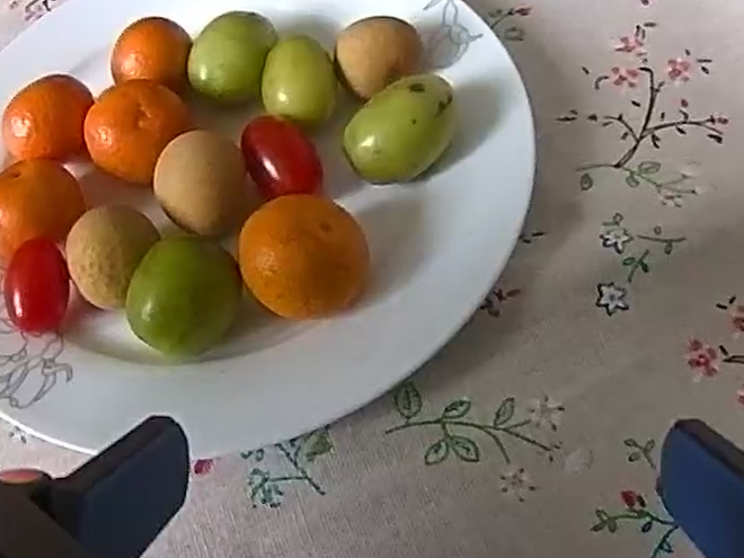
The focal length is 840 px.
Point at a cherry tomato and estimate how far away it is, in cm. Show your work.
Location: (281, 159)
Endpoints: (247, 168), (313, 145)
Apparent span = √((313 - 247)² + (168 - 145)²) = 70 px
Actual span ≈ 2.1 cm
Depth = focal length × actual span / apparent span = 840 × 2.1 / 70 = 25.2 cm
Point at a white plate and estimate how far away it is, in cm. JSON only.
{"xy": [74, 388], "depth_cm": 21.5}
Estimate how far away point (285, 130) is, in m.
0.253
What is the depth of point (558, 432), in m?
0.215
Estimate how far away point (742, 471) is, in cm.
10.4
